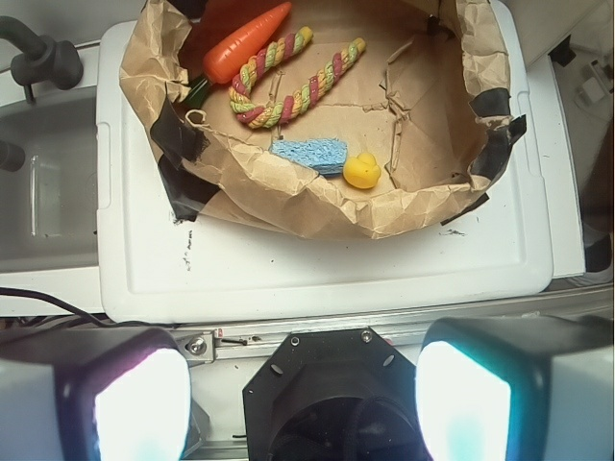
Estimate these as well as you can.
[request] depth from camera for the round brown paper enclosure near (287, 206)
Write none for anything that's not in the picture.
[reply] ~18.9 centimeters.
[request] At which pixel can you see the blue sponge, and how far away, in centimeters? Write none for anything that's not in the picture.
[reply] (309, 154), 26.7 centimeters
[request] At which pixel can you see the orange carrot toy, and how far away, in centimeters? Write none for anything that's not in the picture.
[reply] (245, 43), 27.0 centimeters
[request] Give me the direct distance from the point at (283, 170) to the point at (571, 69).
[reply] ~33.1 centimeters.
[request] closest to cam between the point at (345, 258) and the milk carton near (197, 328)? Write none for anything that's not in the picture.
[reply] none
[request] I want to know how far the point at (138, 301) is from the point at (551, 268).
[reply] ~37.4 centimeters.
